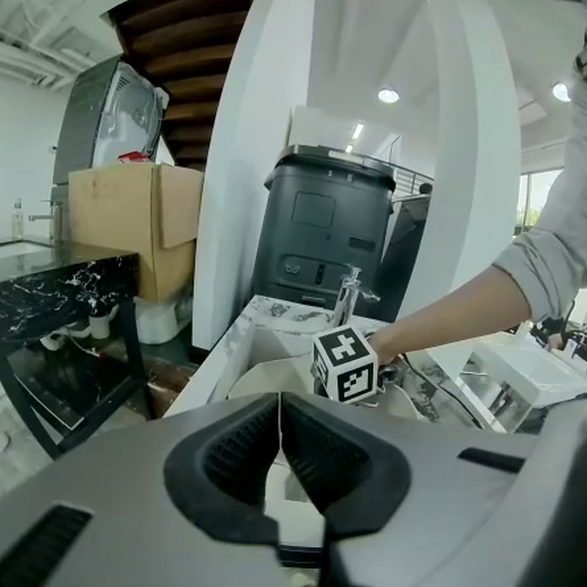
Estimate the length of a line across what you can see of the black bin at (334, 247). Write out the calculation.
True size ≈ 53.5 cm
Opposite edges: (264, 215), (385, 239)
Apparent size = √((385 - 264)² + (239 - 215)²) = 123 px
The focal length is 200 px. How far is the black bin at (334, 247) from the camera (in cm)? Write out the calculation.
Distance from the camera = focal length · true size / apparent size = 200 · 53.5 / 123 = 87.0 cm
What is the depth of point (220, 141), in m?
0.642
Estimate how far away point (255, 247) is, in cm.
136.2
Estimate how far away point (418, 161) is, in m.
3.959
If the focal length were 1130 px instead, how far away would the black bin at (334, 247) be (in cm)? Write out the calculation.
Distance from the camera = focal length · true size / apparent size = 1130 · 53.5 / 123 = 491.5 cm
